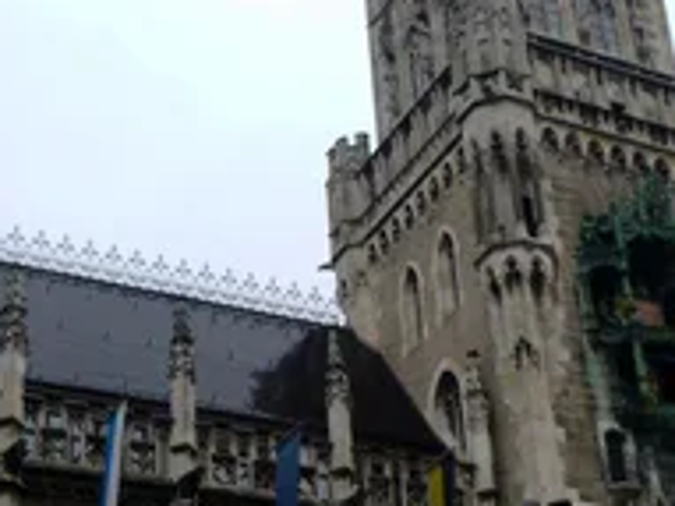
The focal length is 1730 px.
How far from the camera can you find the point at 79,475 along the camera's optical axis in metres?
39.8

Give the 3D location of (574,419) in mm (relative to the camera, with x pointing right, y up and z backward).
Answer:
(6241, -4372, -45377)

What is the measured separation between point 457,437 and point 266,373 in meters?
5.64

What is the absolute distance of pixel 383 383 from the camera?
5122 centimetres

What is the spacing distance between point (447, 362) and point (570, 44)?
1108cm

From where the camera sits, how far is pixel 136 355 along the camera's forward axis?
4674 cm

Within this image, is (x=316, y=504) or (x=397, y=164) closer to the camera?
(x=316, y=504)

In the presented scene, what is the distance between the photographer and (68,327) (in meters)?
46.8

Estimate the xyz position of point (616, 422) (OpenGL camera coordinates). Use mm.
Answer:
(7463, -4530, -45995)

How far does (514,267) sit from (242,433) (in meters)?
8.92

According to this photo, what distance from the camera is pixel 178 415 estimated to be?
41580 mm

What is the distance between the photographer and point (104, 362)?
150 ft

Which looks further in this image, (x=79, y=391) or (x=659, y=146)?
(x=659, y=146)

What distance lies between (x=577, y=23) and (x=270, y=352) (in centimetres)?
1478

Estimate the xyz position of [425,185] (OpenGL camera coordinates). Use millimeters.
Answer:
(2663, 2021, -51816)

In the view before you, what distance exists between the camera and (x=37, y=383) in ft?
137

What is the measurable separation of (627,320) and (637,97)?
28.7 feet

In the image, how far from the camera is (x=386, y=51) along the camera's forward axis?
2293 inches

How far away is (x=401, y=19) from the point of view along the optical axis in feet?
189

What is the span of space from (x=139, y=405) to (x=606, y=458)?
40.7ft
